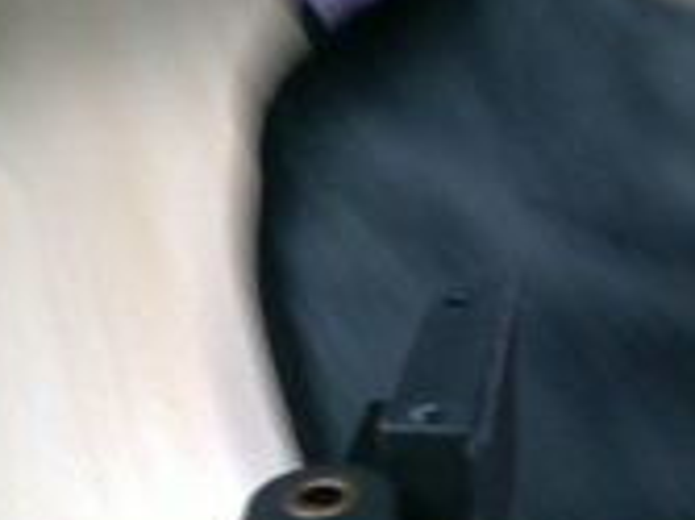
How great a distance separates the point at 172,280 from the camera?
0.823ft

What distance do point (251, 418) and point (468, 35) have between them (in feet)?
0.440

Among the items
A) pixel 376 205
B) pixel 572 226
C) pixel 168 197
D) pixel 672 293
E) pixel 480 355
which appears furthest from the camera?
pixel 168 197

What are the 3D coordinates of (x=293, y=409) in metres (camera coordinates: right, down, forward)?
(-0.011, 0.034, 0.210)

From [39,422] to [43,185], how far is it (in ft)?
0.281

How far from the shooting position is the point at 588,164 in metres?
0.233

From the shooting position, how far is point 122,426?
224 mm

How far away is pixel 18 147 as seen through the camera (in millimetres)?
306

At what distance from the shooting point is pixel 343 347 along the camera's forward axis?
0.216m

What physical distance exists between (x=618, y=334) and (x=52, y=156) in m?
0.186

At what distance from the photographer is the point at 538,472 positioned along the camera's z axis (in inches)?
7.05

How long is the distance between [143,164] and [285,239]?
6.3 cm

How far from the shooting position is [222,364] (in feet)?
0.749

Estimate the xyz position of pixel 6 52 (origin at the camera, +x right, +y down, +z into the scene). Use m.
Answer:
(-0.113, -0.071, 0.346)

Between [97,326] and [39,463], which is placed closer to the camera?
[39,463]

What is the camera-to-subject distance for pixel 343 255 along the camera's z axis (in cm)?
23.5

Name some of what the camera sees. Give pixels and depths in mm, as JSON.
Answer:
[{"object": "cloth", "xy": [676, 201], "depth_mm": 216}]

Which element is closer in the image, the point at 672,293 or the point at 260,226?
the point at 672,293
